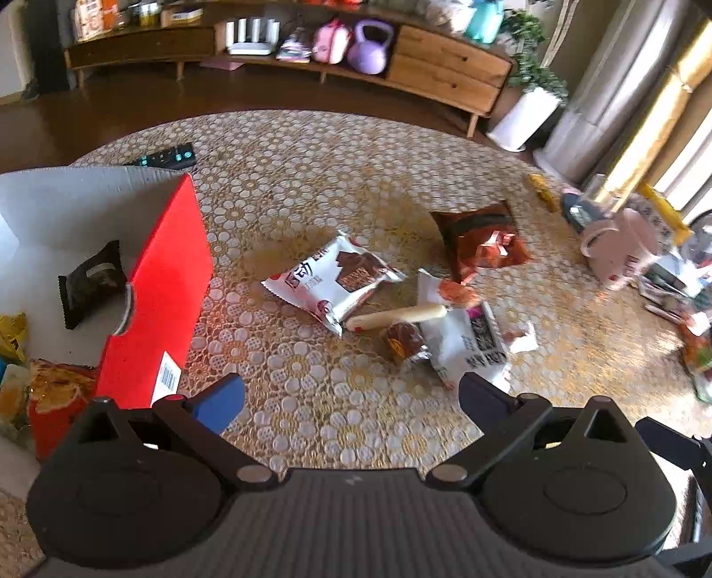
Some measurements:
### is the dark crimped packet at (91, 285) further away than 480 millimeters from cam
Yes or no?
No

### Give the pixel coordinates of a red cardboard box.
(156, 294)

